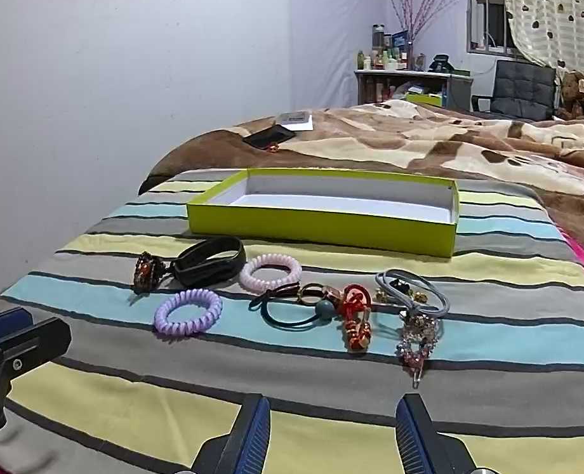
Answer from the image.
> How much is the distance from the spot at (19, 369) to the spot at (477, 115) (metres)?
Roughly 2.43 metres.
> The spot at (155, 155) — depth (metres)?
Roughly 1.76 metres.
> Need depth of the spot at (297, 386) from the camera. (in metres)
Roughly 0.21 metres.
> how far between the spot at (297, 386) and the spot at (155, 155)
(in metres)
Roughly 1.75 metres.
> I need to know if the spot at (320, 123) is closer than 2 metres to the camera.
Yes.
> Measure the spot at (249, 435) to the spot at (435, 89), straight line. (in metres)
Roughly 2.82 metres.
